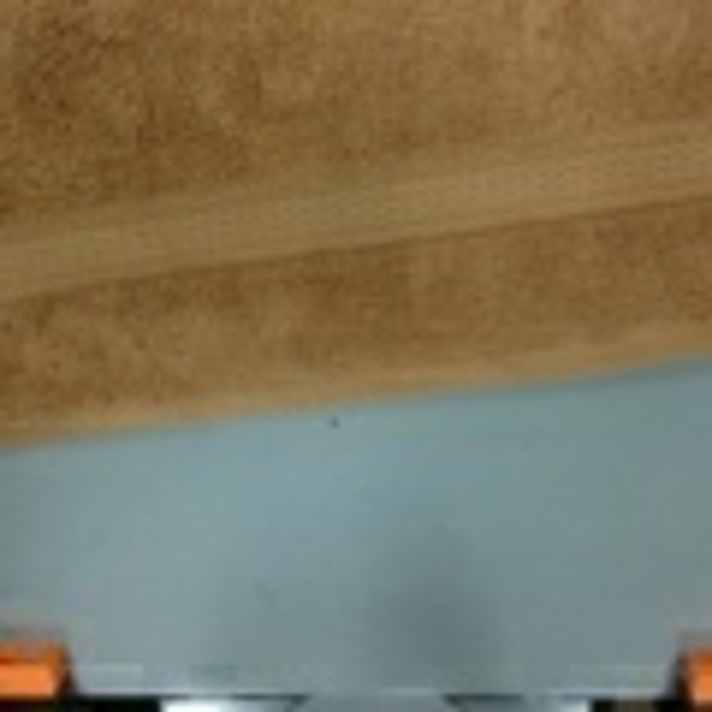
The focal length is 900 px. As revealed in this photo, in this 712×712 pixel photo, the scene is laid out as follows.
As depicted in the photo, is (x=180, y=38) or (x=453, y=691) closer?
(x=180, y=38)

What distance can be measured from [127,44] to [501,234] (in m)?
0.13

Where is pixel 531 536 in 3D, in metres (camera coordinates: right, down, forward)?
(0.058, 0.061, 0.360)

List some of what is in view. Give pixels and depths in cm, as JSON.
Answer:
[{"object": "towel", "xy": [358, 210], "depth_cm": 30.3}]

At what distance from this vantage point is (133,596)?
375mm

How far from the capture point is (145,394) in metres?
0.33

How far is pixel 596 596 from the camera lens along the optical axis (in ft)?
1.21

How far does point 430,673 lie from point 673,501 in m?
0.13

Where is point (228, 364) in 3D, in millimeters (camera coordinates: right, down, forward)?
(-57, -7, 326)

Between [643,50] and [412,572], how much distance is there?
21.2cm

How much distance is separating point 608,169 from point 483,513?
140 millimetres

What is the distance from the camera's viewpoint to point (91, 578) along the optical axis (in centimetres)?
37.1

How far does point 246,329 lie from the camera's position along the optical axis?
1.054 ft

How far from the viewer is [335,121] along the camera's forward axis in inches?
11.50

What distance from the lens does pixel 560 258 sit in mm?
308

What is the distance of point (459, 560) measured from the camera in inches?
14.39
